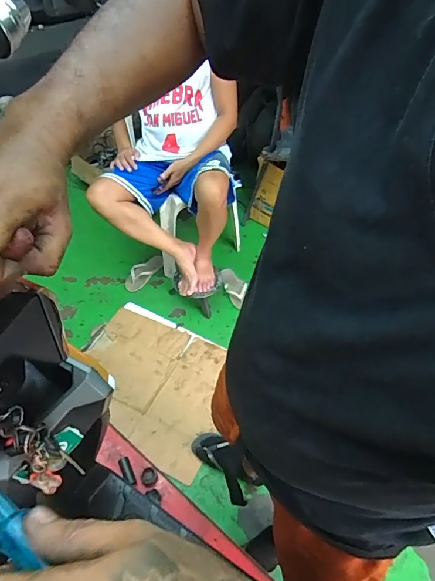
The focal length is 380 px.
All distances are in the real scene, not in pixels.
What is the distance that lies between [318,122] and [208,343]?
138.1 cm

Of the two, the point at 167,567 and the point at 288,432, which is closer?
the point at 167,567

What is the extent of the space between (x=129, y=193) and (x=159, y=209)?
152 millimetres

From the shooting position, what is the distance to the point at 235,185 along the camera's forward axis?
145.1 centimetres

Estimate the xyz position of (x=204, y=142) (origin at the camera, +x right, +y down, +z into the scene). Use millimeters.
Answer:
(-51, -575, 1487)

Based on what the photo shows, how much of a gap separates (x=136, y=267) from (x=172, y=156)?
0.559 m

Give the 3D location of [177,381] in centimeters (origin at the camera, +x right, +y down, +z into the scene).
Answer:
(-15.2, 35.1, 146.8)

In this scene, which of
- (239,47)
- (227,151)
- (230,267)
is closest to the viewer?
(239,47)

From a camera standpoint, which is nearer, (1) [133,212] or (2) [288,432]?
(2) [288,432]

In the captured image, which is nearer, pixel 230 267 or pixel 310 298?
pixel 310 298

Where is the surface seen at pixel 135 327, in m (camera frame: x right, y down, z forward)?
(-0.348, 0.159, 1.624)

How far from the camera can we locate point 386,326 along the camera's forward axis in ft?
0.791

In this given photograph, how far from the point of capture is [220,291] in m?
1.736

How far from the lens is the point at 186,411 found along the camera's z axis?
1.392 m

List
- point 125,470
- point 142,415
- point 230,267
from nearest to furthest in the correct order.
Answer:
point 125,470
point 142,415
point 230,267

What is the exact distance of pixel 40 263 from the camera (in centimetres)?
27.5

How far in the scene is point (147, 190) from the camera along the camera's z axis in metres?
1.497

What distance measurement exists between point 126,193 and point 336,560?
1324mm

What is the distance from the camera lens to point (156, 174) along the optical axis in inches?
60.21

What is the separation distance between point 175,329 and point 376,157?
145.7 centimetres

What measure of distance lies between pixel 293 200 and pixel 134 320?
1.447 metres

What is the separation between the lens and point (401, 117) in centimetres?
20.5

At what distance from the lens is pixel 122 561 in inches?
6.36
